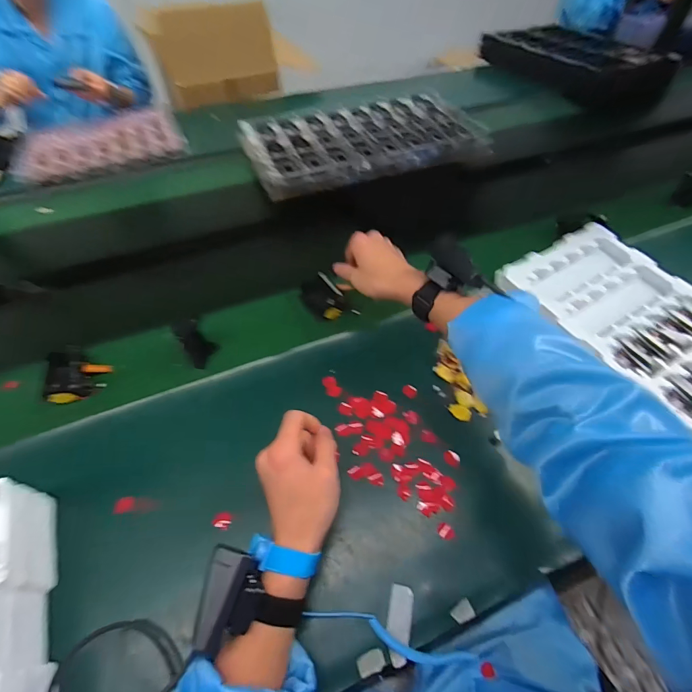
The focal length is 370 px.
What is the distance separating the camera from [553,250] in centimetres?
63.9

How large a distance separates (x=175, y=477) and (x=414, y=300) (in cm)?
35.0

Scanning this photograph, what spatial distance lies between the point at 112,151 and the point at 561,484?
1133 mm

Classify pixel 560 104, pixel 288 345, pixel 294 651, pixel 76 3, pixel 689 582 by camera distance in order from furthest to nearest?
pixel 560 104 → pixel 76 3 → pixel 288 345 → pixel 294 651 → pixel 689 582

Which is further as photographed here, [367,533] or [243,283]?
[243,283]

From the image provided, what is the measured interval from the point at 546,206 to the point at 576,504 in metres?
0.663

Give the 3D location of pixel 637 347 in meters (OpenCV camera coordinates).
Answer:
(0.425, 0.002, 0.537)

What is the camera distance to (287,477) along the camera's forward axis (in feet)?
1.072

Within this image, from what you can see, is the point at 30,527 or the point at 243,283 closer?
the point at 30,527

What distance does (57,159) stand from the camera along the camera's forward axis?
86.9 cm

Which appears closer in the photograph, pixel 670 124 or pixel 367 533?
pixel 367 533

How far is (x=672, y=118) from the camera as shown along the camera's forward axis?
1224mm

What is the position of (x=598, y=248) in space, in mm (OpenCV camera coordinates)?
(449, -174, 655)

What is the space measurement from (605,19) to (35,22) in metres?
1.969

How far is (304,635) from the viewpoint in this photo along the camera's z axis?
1.192 ft

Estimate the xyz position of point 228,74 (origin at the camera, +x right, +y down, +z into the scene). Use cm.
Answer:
(-35.6, -82.0, 111.5)

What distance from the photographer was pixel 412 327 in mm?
531

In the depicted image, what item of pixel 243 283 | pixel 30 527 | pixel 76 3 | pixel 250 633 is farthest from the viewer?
pixel 76 3

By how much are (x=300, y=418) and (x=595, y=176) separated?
969mm

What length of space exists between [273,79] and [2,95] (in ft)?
2.313

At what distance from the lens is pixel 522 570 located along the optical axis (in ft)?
1.605

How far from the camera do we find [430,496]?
420mm

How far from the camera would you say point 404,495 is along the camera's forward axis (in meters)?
0.423
